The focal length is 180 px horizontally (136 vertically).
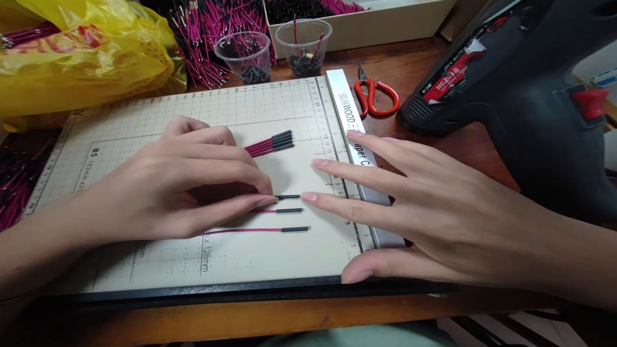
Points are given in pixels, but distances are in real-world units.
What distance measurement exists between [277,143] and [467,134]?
0.21 meters

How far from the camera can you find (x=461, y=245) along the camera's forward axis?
90 mm

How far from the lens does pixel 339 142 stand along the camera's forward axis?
15.8 centimetres

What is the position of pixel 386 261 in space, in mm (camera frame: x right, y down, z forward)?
(41, 62, 99)

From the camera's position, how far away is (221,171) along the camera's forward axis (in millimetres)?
101

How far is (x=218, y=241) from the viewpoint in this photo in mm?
136

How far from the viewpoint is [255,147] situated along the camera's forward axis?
0.519 feet

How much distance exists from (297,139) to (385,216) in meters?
0.11

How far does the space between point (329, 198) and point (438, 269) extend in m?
0.07

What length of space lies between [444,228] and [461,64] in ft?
0.46

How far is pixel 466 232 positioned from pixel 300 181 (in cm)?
10.5

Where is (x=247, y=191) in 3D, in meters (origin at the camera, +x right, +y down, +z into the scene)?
(-0.048, 0.018, 0.135)

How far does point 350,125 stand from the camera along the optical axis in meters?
0.15

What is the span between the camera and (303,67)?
0.22 meters

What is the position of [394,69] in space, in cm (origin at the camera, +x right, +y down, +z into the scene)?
(11.7, -19.0, 24.0)

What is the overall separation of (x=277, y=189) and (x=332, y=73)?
0.16 meters

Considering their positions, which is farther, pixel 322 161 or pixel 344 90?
pixel 344 90

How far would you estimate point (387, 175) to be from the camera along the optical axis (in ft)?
0.37

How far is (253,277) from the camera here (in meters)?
0.13
